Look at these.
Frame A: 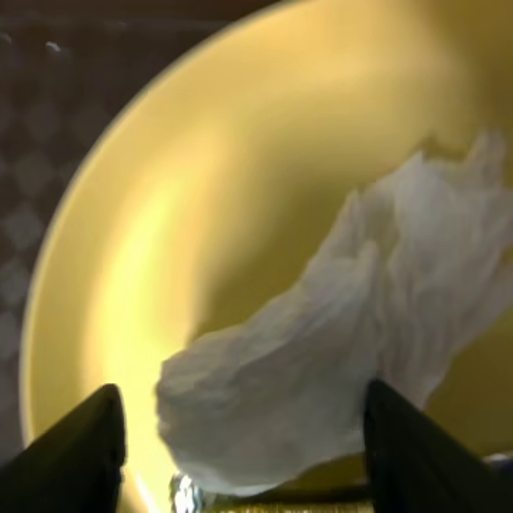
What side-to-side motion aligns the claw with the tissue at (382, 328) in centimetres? Right by 3.5 centimetres
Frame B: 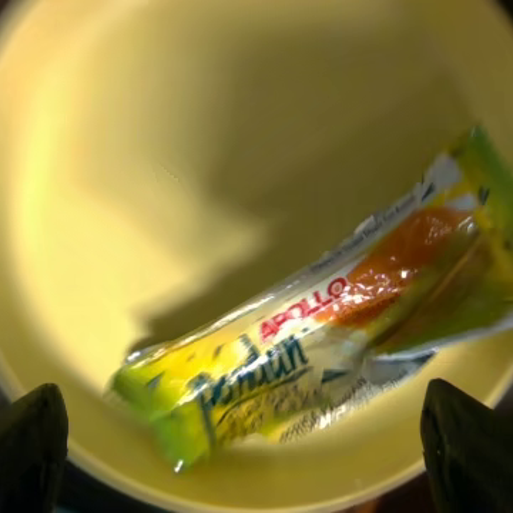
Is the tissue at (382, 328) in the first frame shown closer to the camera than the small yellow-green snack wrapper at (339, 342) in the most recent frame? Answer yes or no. Yes
